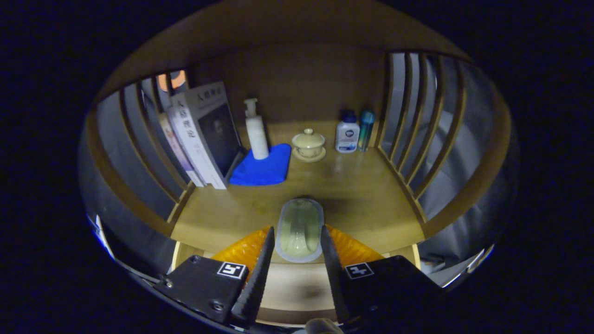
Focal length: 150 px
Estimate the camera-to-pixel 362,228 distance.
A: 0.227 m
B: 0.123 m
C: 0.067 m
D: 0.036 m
A
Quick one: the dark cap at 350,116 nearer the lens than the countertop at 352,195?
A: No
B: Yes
A
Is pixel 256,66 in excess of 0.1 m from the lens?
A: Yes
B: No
A
